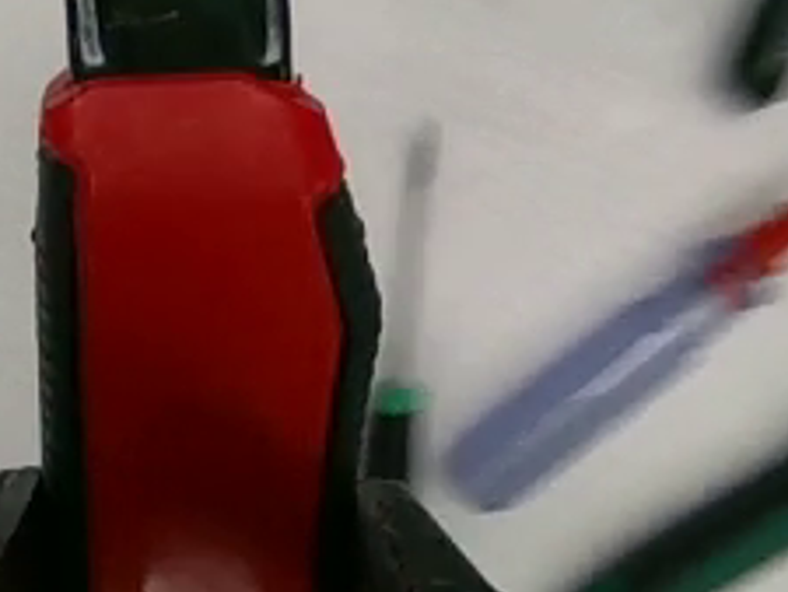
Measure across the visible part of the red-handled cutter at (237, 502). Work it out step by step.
Physical size ≈ 2.7 cm
Edges: (61, 509), (348, 499)
Size in pixels = √((348 − 61)² + (509 − 499)²) = 287 px
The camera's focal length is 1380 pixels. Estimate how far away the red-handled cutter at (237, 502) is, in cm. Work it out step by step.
Depth = focal length × physical size ÷ size in pixels = 1380 × 2.7 ÷ 287 = 13.0 cm
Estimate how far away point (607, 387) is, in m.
0.268
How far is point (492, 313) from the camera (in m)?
0.266
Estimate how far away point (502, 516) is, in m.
0.280
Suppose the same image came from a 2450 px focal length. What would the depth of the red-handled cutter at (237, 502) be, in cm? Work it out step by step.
Depth = focal length × physical size ÷ size in pixels = 2450 × 2.7 ÷ 287 = 23.0 cm
